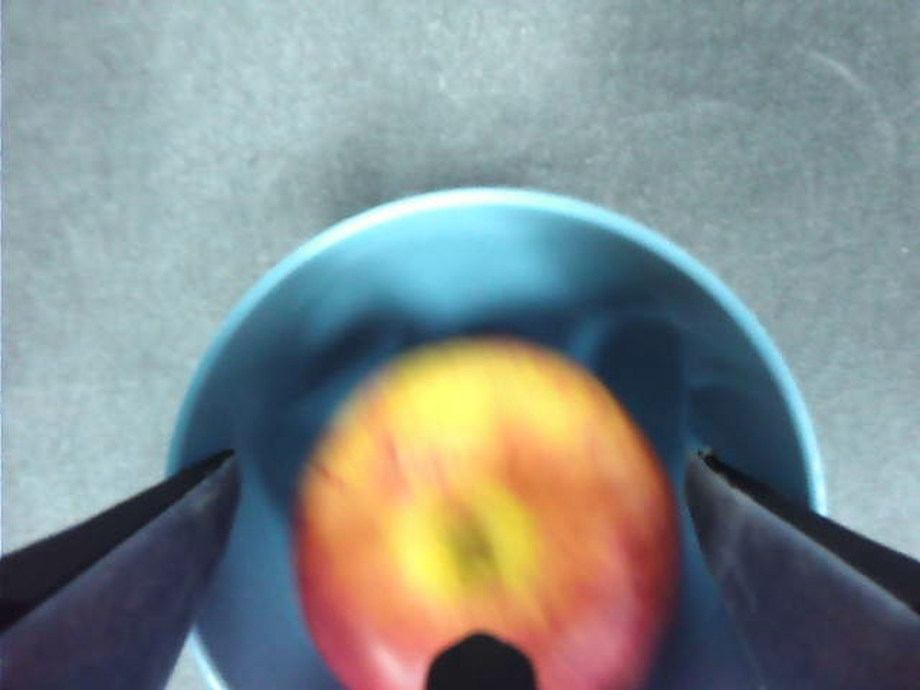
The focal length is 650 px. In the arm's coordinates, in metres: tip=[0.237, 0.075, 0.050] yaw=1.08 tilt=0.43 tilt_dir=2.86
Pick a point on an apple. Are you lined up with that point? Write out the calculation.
Apple: at (486, 516)
Spot straight below the gripper: (470, 468)
Error right in the picture ≈ 0.005 m
Error up in the picture ≈ -0.004 m
Picture right, in the arm's axes = (cos(yaw), sin(yaw)) = (cos(1.08), sin(1.08)) = (0.471, 0.882)
Picture up, in the arm's axes = (-sin(yaw), cos(yaw)) = (-0.882, 0.471)
Move = error right * picture right + error up * picture up = 0.005 * (0.471, 0.882) + (-0.004) * (-0.882, 0.471) = (0.006, 0.003) m
Target = tip + move = (0.237, 0.075) + (0.006, 0.003) = (0.243, 0.078) m
Length of the move = sqrt(0.006^2 + 0.003^2) = 0.007 m
Lined up (within 0.02 m)? 0.007 < 0.02, so yes
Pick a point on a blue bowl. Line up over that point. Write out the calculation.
Blue bowl: at (473, 253)
Spot straight below the gripper: (470, 468)
Error right in the picture ≈ 0.000 m
Error up in the picture ≈ 0.045 m
Picture right, in the arm's axes = (cos(yaw), sin(yaw)) = (cos(1.08), sin(1.08)) = (0.471, 0.882)
Picture up, in the arm's axes = (-sin(yaw), cos(yaw)) = (-0.882, 0.471)
Move = error right * picture right + error up * picture up = 0.000 * (0.471, 0.882) + 0.045 * (-0.882, 0.471) = (-0.040, 0.021) m
Target = tip + move = (0.237, 0.075) + (-0.040, 0.021) = (0.197, 0.096) m
Length of the move = sqrt((-0.040)^2 + 0.021^2) = 0.045 m
Lined up to begin with (within 0.02 m)? 0.045 >= 0.02, so no
